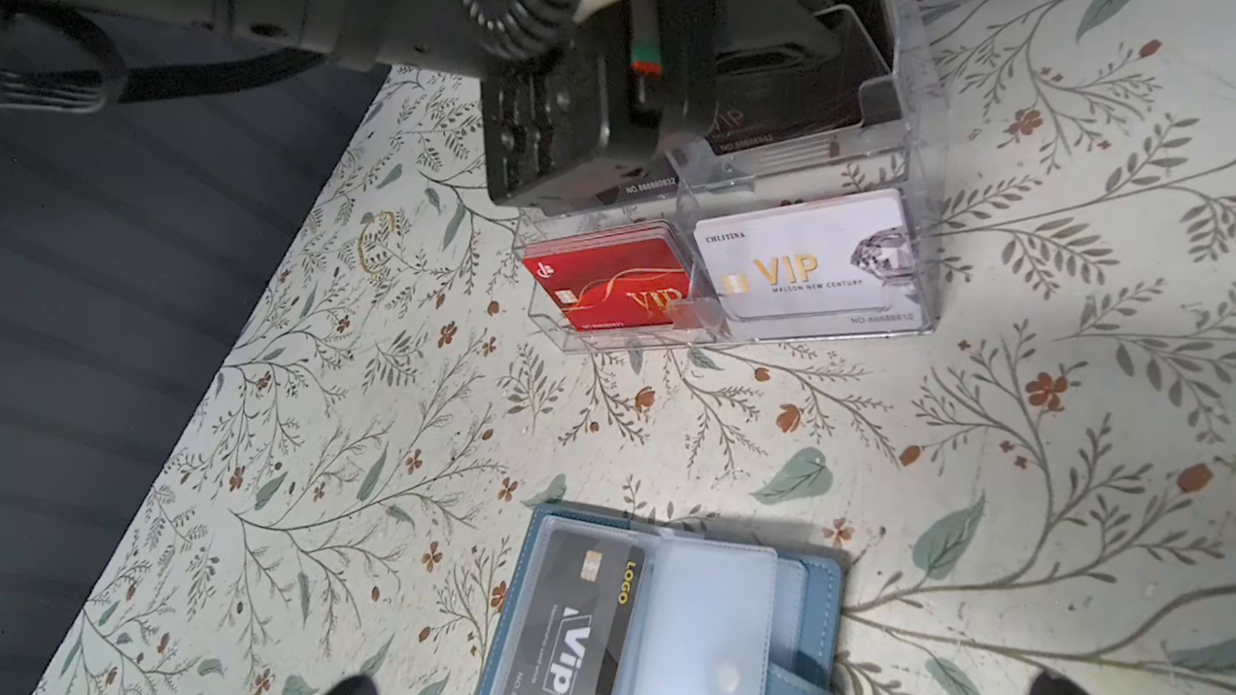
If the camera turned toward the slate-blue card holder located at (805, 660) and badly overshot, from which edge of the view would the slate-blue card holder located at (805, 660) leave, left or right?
Left
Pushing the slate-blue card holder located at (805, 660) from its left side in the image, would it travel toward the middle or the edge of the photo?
The edge
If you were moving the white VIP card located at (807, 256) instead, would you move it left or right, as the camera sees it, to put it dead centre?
Left
